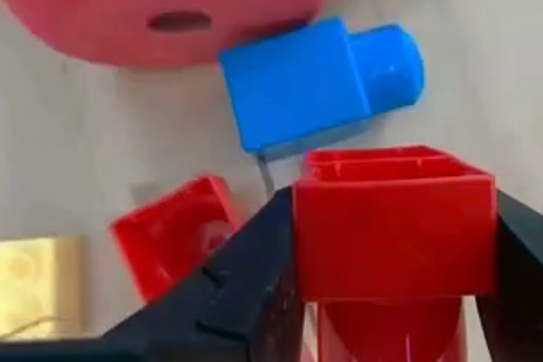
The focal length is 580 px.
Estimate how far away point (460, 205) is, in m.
0.088
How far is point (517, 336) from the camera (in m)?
0.081
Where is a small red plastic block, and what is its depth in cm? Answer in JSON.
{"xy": [394, 205], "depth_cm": 8.8}
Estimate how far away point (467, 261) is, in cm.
8.8
